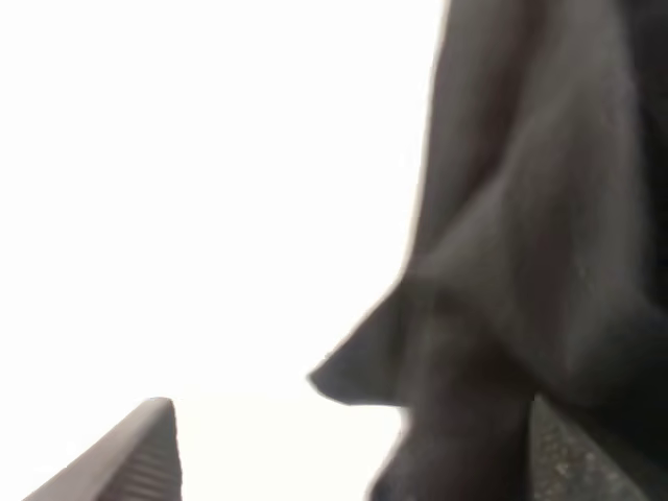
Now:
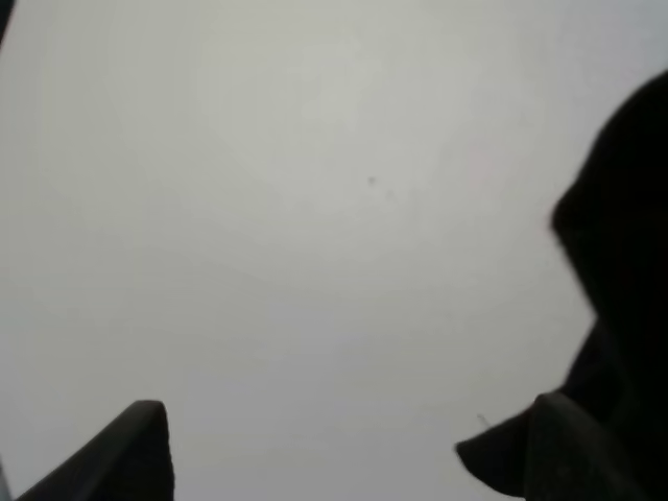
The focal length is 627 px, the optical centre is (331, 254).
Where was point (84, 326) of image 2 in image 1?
out of view
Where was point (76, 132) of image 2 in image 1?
out of view
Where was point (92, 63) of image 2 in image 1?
out of view
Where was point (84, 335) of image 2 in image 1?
out of view
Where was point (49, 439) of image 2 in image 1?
out of view
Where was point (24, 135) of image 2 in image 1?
out of view
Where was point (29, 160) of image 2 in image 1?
out of view
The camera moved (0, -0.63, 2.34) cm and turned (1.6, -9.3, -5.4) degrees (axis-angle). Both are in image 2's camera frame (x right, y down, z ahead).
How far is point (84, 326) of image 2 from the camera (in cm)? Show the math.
Match in image 1: out of view, so can't triangulate
Estimated depth ≈ 37.8 cm
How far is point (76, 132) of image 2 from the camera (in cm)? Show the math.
Match in image 1: out of view, so can't triangulate
Estimated depth ≈ 41.4 cm
